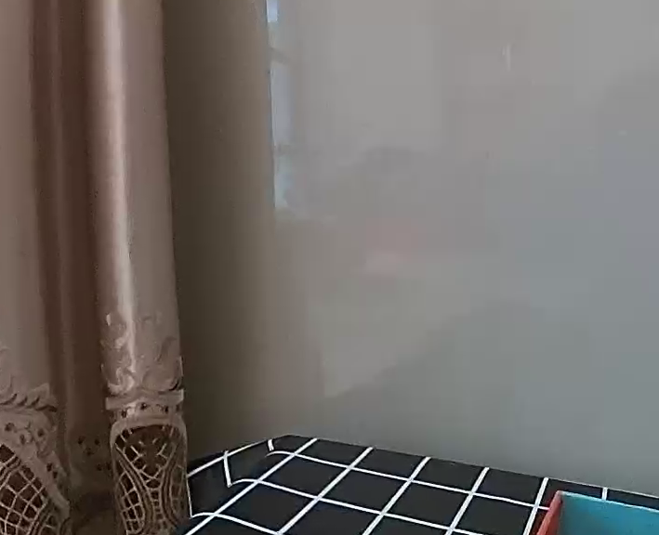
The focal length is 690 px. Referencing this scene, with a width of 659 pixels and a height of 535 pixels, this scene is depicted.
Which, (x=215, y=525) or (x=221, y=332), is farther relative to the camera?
(x=221, y=332)

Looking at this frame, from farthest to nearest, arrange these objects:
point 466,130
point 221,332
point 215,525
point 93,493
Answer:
point 221,332
point 93,493
point 466,130
point 215,525

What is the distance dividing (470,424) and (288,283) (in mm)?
171

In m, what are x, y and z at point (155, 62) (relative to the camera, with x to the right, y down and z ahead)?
(-0.119, -0.152, 0.477)

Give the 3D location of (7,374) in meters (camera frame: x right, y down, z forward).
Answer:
(-0.216, 0.066, 0.429)

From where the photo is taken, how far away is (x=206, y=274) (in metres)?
0.557

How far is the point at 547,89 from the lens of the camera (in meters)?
0.442

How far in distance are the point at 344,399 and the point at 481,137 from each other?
220 millimetres

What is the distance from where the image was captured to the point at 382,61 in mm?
485

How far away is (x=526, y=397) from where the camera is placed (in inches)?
18.35

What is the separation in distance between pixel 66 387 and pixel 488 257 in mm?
317

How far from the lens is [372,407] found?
1.685 feet

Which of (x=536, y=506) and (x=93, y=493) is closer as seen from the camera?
(x=536, y=506)

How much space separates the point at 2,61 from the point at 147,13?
10.8 centimetres

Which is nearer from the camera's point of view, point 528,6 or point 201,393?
point 528,6

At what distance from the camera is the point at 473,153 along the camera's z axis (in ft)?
1.532

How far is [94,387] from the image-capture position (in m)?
0.505

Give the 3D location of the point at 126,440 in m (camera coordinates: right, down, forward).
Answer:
(-0.150, 0.126, 0.487)

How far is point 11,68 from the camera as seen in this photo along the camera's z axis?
42.6cm

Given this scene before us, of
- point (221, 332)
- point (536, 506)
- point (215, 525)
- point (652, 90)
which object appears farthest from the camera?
point (221, 332)

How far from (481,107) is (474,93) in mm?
11

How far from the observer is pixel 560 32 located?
434 millimetres

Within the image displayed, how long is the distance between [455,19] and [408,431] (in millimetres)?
300
